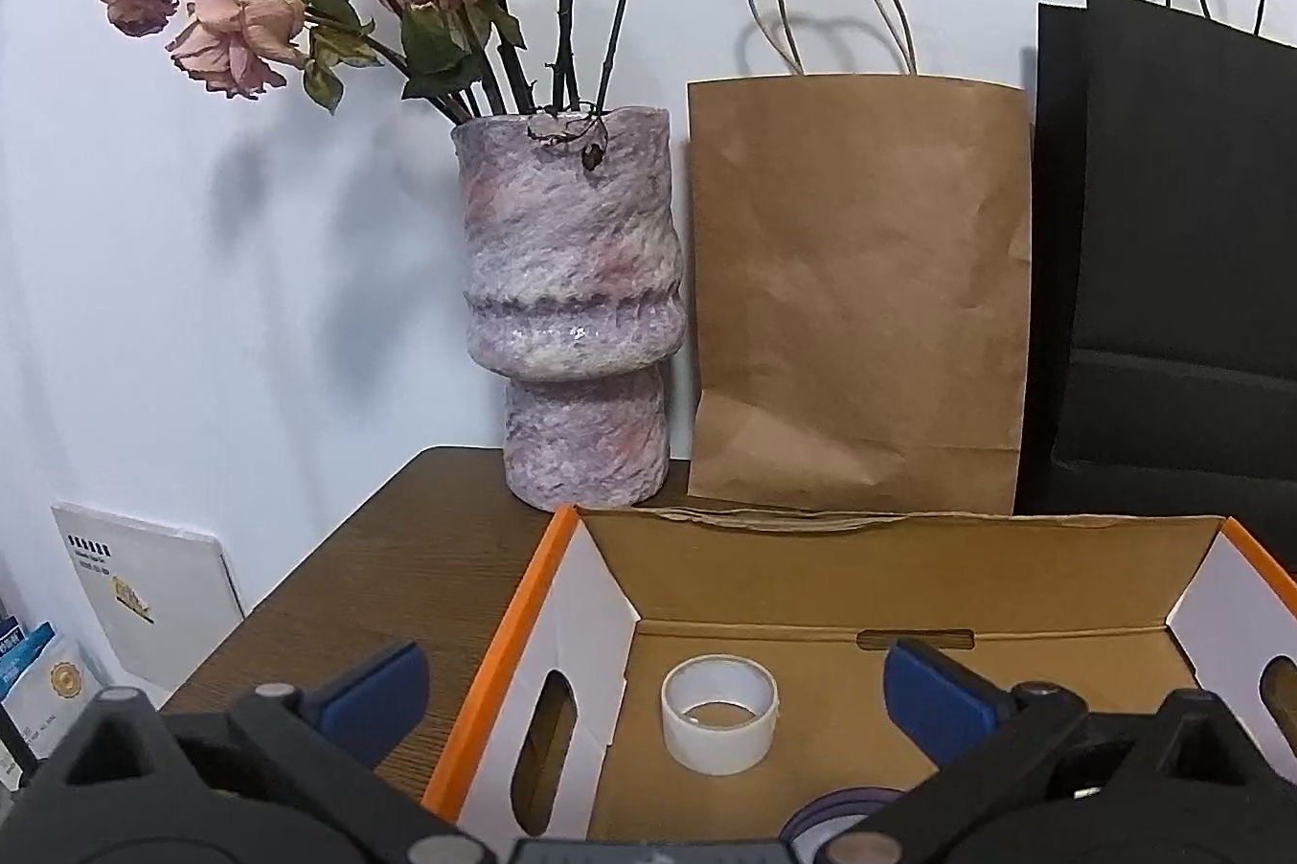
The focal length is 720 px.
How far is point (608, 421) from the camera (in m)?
0.41
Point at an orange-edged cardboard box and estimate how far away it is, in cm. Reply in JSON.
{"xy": [1122, 610], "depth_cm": 29.7}
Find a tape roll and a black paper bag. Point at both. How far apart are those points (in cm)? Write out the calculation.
Tape roll: pixel (707, 679), depth ≈ 27.2 cm
Black paper bag: pixel (1223, 182), depth ≈ 26.5 cm
Gap across the image ≈ 36.2 cm
Depth gap = 27.2 - 26.5 = 0.7 cm
Total distance = sqrt(gap across the image^2 + depth gap^2) = sqrt(36.2^2 + 0.7^2) = 36.2 cm
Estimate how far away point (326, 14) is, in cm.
32.4
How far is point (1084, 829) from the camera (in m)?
0.06
